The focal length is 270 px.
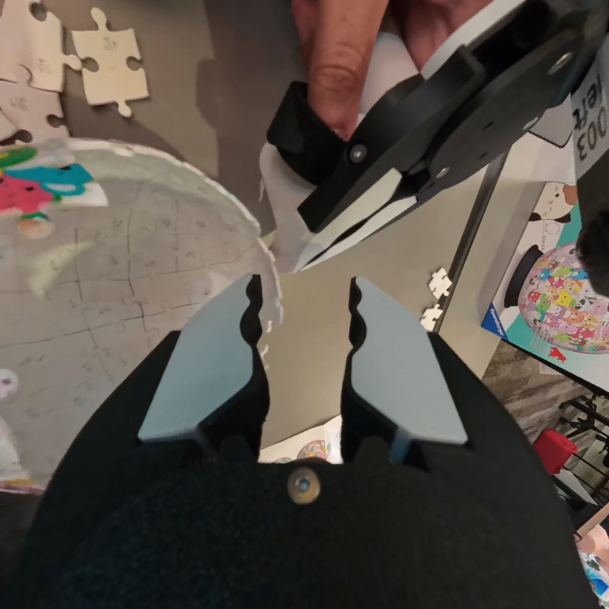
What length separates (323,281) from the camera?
0.24 metres

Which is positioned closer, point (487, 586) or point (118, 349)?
point (487, 586)

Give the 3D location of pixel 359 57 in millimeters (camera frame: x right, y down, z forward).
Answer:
(19, -86, 91)

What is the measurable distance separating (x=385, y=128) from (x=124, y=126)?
14.1 cm

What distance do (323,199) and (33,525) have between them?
11.4cm

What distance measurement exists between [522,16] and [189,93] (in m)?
0.15

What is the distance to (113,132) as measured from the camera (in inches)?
5.57

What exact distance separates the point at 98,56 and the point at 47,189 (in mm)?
83

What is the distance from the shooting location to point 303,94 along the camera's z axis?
0.10 metres

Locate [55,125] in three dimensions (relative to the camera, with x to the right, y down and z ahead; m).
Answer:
(-0.123, -0.089, 0.132)

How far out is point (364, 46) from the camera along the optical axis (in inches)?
3.54

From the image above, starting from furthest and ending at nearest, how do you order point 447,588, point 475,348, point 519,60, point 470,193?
point 475,348 > point 470,193 > point 519,60 > point 447,588

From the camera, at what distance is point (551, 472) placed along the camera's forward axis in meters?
3.18

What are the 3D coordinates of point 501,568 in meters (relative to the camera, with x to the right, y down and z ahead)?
(0.030, 0.040, 0.041)

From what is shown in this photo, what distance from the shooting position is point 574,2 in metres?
0.07

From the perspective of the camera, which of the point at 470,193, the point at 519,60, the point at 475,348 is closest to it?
the point at 519,60

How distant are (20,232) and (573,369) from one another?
45.6cm

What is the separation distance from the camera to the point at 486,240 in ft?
1.00

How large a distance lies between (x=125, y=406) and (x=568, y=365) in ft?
1.33

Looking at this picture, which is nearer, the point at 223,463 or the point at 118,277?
the point at 223,463

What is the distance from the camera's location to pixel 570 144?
0.30 meters

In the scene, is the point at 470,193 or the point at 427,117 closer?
the point at 427,117

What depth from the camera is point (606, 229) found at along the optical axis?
8.6cm
